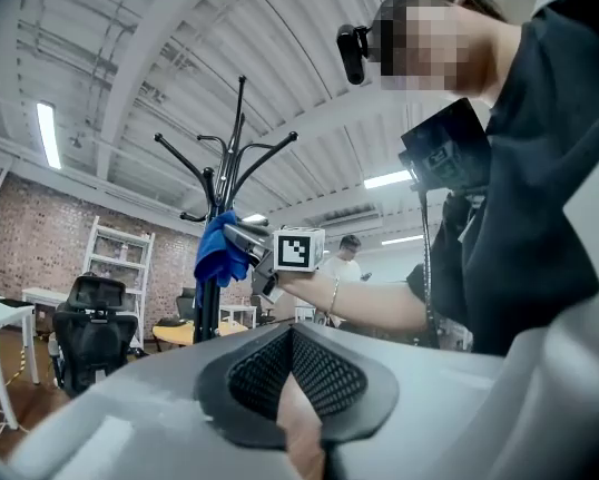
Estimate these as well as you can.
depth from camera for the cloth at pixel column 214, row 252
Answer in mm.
309 mm
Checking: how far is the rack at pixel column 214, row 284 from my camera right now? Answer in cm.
31.0 cm
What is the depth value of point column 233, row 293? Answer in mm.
4274 mm
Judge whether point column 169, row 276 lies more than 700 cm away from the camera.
Nope
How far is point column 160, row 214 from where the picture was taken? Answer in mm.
2858 mm
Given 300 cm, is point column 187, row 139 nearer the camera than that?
Yep
